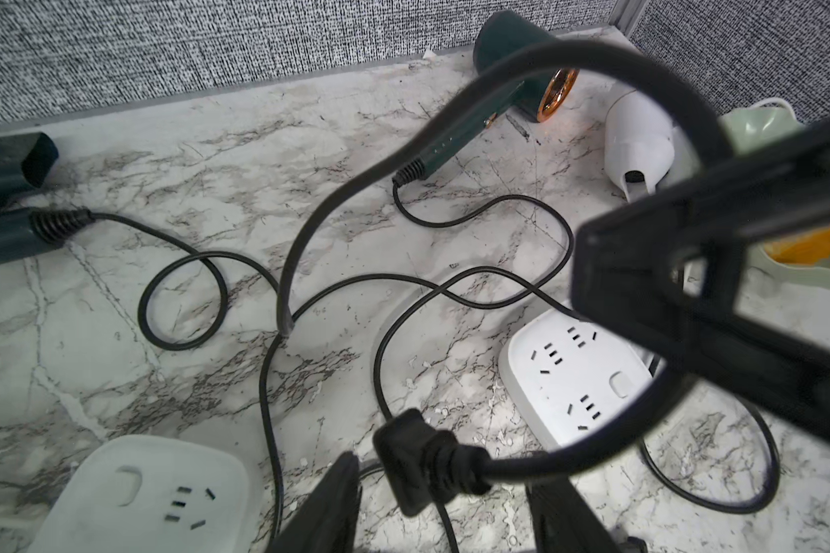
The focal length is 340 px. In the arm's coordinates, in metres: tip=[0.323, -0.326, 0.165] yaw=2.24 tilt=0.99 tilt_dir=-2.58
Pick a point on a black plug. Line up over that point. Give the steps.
Black plug: at (433, 467)
Going straight down, the gripper lands at: (438, 465)
Gap right in the image ≈ -0.003 m
Gap up in the image ≈ -0.001 m
Image right, in the arm's axes = (cos(yaw), sin(yaw)) = (cos(2.24), sin(2.24)) = (-0.620, 0.784)
Image up, in the arm's axes = (-sin(yaw), cos(yaw)) = (-0.784, -0.620)
Move = gap right × image right + gap up × image up = -0.003 × (-0.620, 0.784) + (-0.001) × (-0.784, -0.620) = (0.003, -0.002) m
Goal = tip + move = (0.323, -0.326) + (0.003, -0.002) = (0.326, -0.328) m
Distance to move = √(0.003² + (-0.002)²) = 0.004 m
Lined up already (within 0.02 m)? 0.004 < 0.02, so yes
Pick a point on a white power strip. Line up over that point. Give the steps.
White power strip: at (573, 371)
Going straight down, the gripper lands at: (438, 465)
Gap right in the image ≈ 0.118 m
Gap up in the image ≈ 0.061 m
Image right, in the arm's axes = (cos(yaw), sin(yaw)) = (cos(2.24), sin(2.24)) = (-0.620, 0.784)
Image up, in the arm's axes = (-sin(yaw), cos(yaw)) = (-0.784, -0.620)
Move = gap right × image right + gap up × image up = 0.118 × (-0.620, 0.784) + 0.061 × (-0.784, -0.620) = (-0.121, 0.055) m
Goal = tip + move = (0.323, -0.326) + (-0.121, 0.055) = (0.202, -0.271) m
Distance to move = √((-0.121)² + 0.055²) = 0.133 m
Lined up already (within 0.02 m)? 0.133 ≥ 0.02, so no
